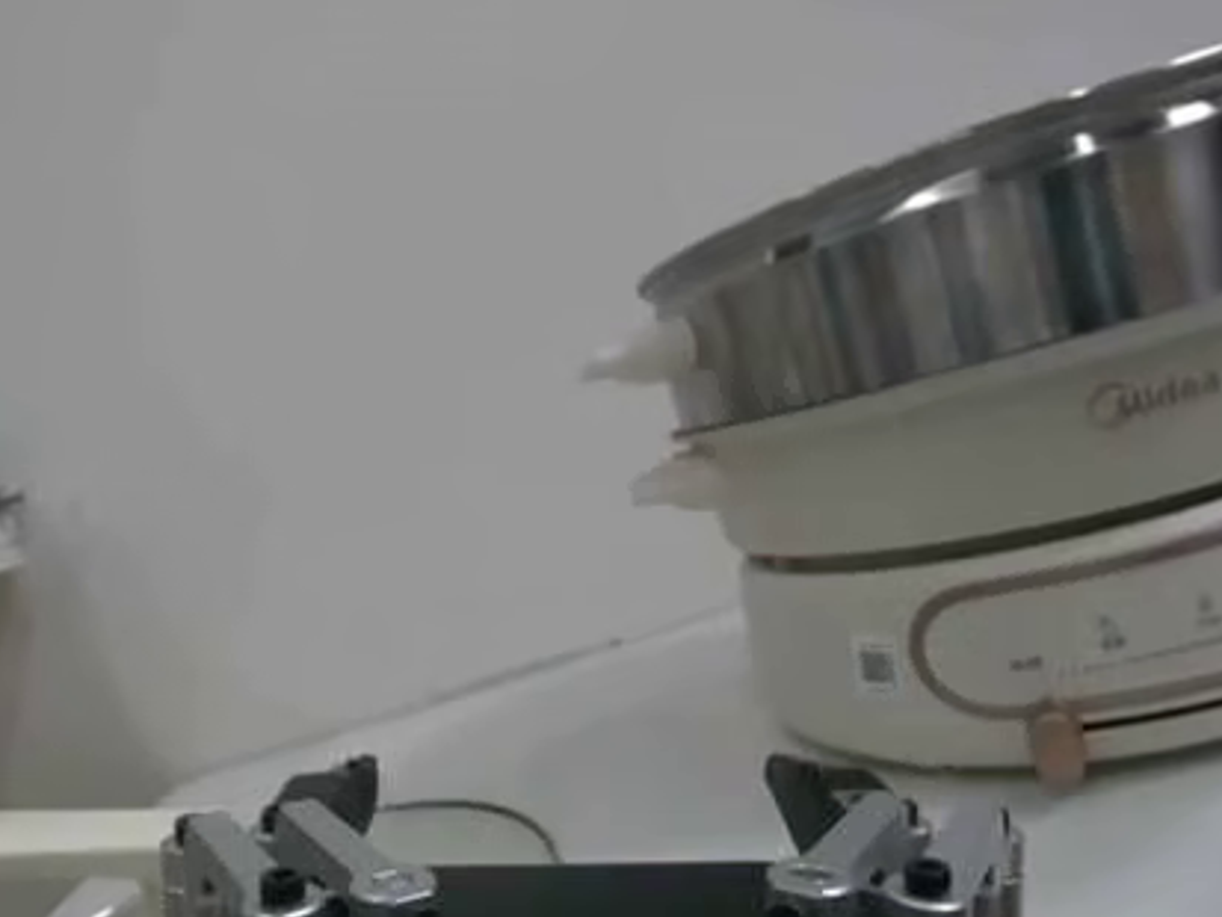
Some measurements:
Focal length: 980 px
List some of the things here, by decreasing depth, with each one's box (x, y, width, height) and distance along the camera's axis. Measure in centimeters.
1. white plastic handle: [630, 453, 95, 59]; 43.1 cm
2. white plastic handle: [583, 317, 112, 68]; 41.9 cm

